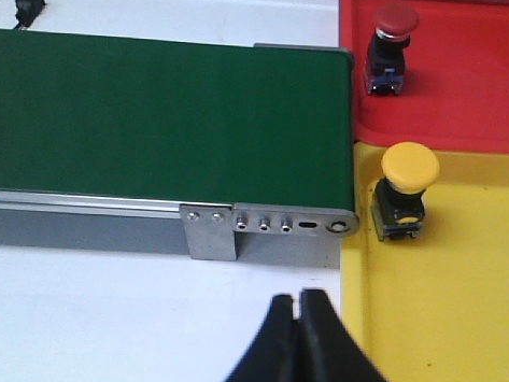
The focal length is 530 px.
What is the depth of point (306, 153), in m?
0.357
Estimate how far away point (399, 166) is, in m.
0.344
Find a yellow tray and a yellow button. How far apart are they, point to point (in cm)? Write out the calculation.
Yellow tray: pixel (500, 320), depth: about 36.3 cm
Yellow button: pixel (410, 164), depth: about 34.6 cm
Difference across the image: about 12.4 cm
Depth difference = 36.3 - 34.6 = 1.7 cm
Straight-line distance = sqrt(difference across the image^2 + depth difference^2) = sqrt(12.4^2 + 1.7^2) = 12.5 cm
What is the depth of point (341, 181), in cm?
34.6
